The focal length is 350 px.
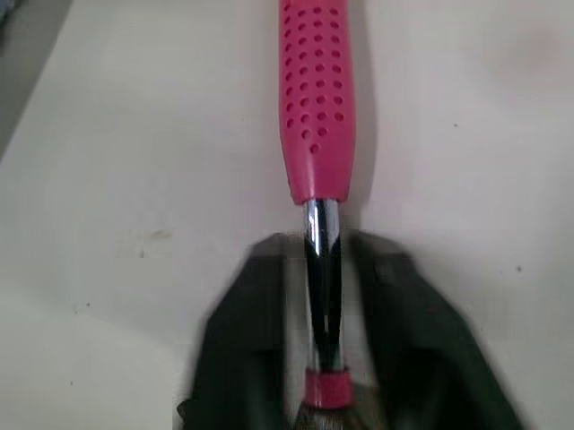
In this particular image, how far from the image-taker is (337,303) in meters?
0.089

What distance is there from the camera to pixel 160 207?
10.9cm

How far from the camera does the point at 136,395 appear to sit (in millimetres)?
99

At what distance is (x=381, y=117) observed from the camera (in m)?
0.102

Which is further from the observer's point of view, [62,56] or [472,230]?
[62,56]

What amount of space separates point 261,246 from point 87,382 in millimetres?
67

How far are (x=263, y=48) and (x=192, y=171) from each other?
4.6cm

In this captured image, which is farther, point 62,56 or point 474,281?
point 62,56

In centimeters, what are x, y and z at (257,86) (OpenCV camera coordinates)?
(-1.0, -4.1, 11.0)

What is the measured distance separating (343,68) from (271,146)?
30 millimetres

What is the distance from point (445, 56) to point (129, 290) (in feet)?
0.386

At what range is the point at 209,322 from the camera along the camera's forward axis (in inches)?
2.66

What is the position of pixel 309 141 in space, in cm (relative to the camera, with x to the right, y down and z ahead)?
(0.5, -2.0, 9.3)

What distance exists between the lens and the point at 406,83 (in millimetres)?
104

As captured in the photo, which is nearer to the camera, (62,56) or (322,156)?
(322,156)

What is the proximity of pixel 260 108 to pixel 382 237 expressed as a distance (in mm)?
54

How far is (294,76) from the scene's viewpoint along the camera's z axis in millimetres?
98

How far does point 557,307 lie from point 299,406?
70 mm

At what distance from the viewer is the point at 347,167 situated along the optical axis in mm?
95

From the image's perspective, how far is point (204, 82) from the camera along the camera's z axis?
0.371 ft

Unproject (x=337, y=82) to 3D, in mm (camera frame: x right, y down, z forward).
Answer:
(14, -37, 98)
